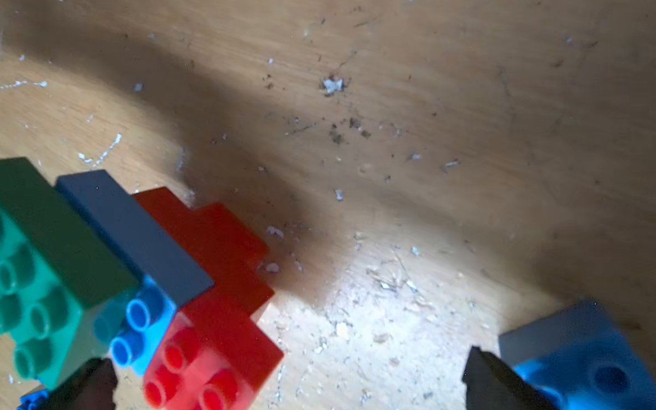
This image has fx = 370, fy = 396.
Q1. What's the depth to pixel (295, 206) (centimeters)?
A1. About 15.2 cm.

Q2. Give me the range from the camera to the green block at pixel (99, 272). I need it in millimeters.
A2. About 98 mm.

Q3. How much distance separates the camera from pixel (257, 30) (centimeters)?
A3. About 14.3 cm.

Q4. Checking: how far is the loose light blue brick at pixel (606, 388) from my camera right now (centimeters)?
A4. About 10.9 cm.

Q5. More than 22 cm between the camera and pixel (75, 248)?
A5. No.

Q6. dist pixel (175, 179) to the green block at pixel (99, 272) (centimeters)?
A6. About 7.8 cm.

